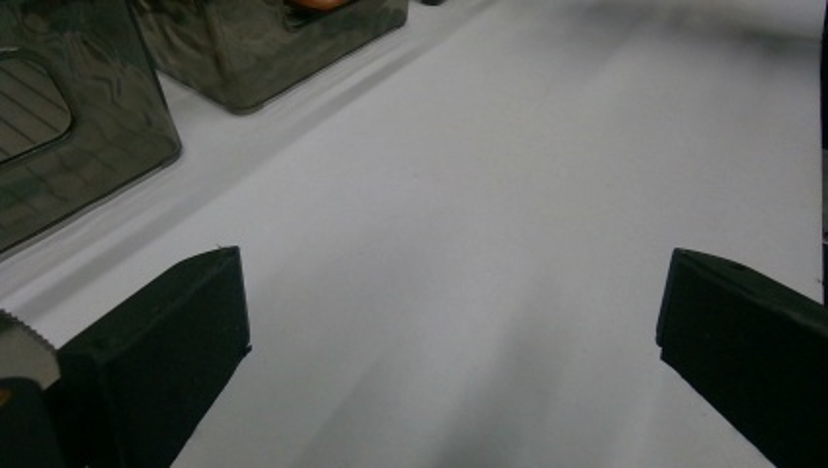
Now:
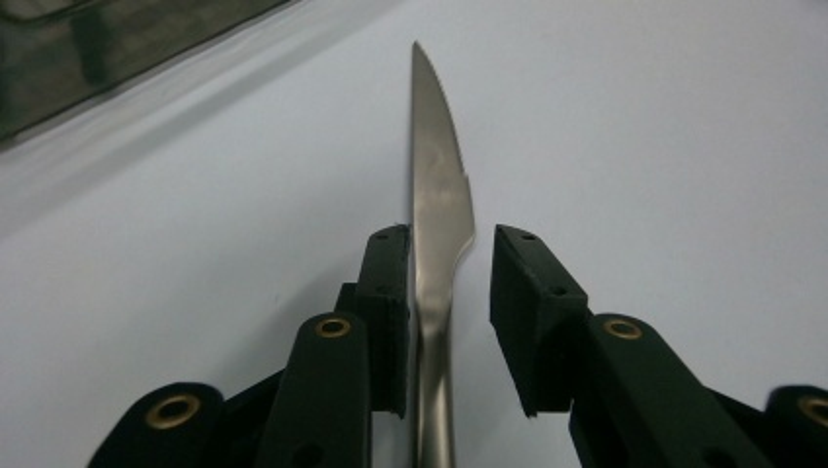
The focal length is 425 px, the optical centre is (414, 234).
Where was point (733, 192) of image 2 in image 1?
[621, 317]
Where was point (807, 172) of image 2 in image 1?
hidden
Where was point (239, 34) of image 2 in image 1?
[87, 215]
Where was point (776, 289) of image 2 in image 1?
[682, 428]
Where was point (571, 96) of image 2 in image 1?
[446, 236]
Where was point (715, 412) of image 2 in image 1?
on the gripper
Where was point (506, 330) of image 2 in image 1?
on the gripper
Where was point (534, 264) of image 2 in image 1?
on the gripper
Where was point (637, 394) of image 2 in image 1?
on the gripper
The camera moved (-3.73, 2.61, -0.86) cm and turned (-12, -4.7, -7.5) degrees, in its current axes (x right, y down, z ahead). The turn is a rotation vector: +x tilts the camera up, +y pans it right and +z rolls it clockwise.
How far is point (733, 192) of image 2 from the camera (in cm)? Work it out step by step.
Match in image 1: (621, 317)
Lens distortion: small
Corrected for the turn = (621, 317) rotated by (12, 4.7, 7.5) degrees = (653, 258)
Disparity in x = 653 − 733 = -80 px
Pixels from centre = 653 − 414 = 239 px
Depth = (focal length × move right − pixels from centre × move ahead) ÷ disparity = (425 × (-3.73) − 239 × (-0.86)) ÷ (-80) = (-1585.25 − (-205.54)) ÷ (-80) = -1379.71 ÷ (-80) = 17.2 cm
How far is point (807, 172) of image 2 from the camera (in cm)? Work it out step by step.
Match in image 1: hidden, so can't triangulate
Depth ≈ 17.6 cm
